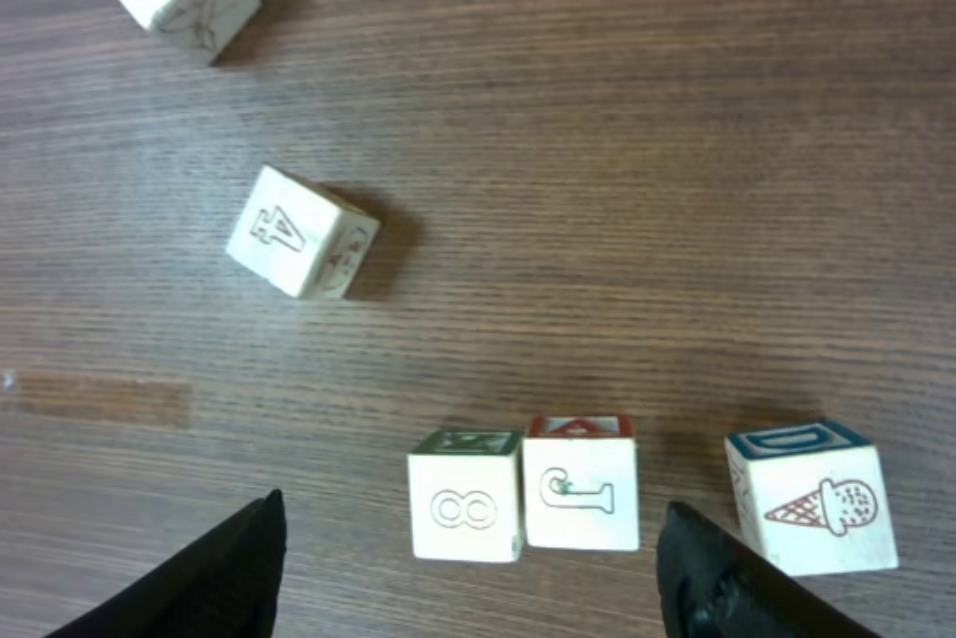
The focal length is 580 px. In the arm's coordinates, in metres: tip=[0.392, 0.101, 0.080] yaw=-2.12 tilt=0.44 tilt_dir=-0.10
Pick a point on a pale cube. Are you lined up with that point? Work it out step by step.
Pale cube: pixel (466, 520)
Spot straight below the gripper: (522, 429)
Error right in the picture ≈ -0.013 m
Error up in the picture ≈ -0.022 m
Picture right, in the arm's axes = (cos(yaw), sin(yaw)) = (cos(-2.12), sin(-2.12)) = (-0.522, -0.853)
Picture up, in the arm's axes = (-sin(yaw), cos(yaw)) = (0.853, -0.522)
Move = error right × picture right + error up × picture up = -0.013 × (-0.522, -0.853) + (-0.022) × (0.853, -0.522) = (-0.012, 0.023) m
Goal = tip + move = (0.392, 0.101) + (-0.012, 0.023) = (0.380, 0.124) m
Distance to move = √((-0.012)² + 0.023²) = 0.026 m
Lined up (within 0.02 m)? 0.026 ≥ 0.02, so no
